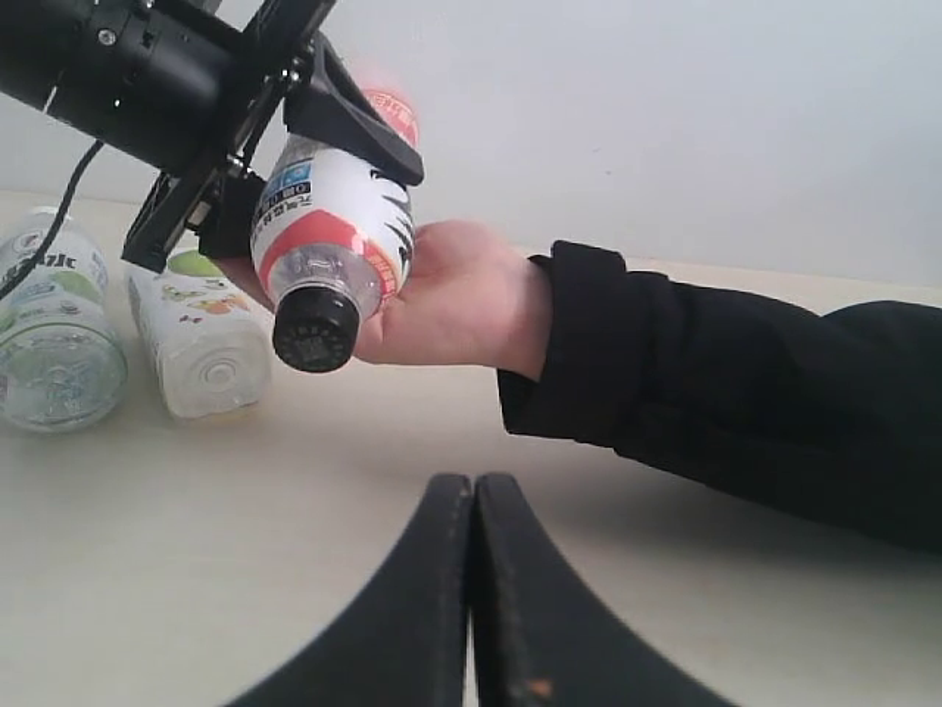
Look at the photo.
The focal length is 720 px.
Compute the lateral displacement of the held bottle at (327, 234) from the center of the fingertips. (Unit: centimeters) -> left 4.6
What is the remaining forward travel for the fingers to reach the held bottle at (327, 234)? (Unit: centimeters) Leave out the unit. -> 14.2
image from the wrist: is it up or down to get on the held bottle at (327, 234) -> up
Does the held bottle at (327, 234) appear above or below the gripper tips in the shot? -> above
